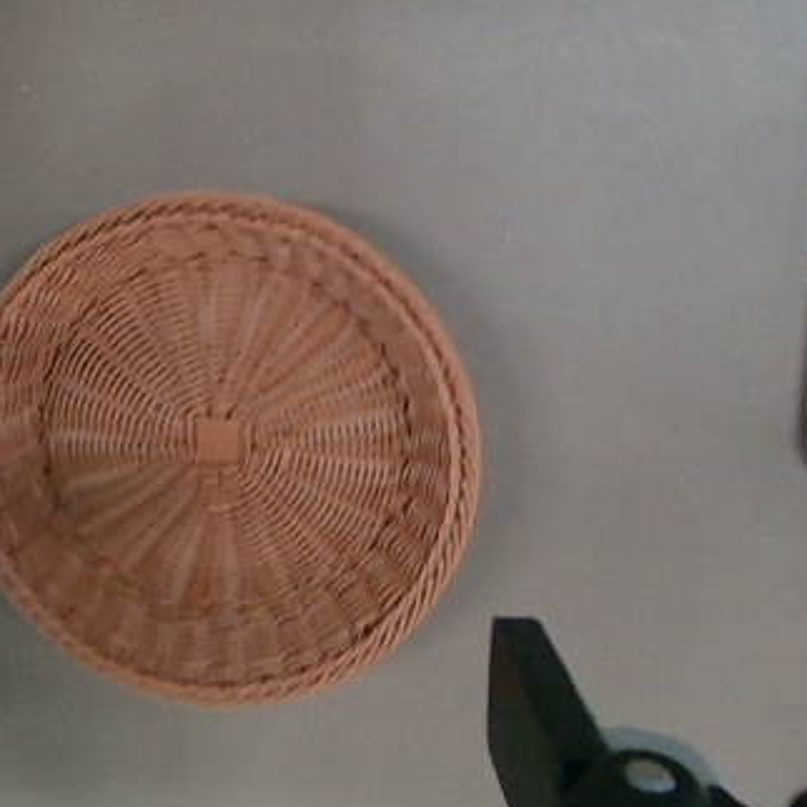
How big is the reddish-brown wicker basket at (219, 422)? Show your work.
Physical size ≈ 29.1 cm
Edge pixels: (31, 261), (405, 635)
Size in the image = √((405 − 31)² + (635 − 261)²) = 529 px
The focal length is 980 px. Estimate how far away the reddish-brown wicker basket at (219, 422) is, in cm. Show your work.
Distance = focal length × physical size ÷ size in the image = 980 × 29.1 ÷ 529 = 53.9 cm
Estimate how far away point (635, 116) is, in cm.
53.9
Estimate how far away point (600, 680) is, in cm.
59.3
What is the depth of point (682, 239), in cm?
54.8
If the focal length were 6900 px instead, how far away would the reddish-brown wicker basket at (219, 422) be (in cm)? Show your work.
Distance = focal length × physical size ÷ size in the image = 6900 × 29.1 ÷ 529 = 379.6 cm
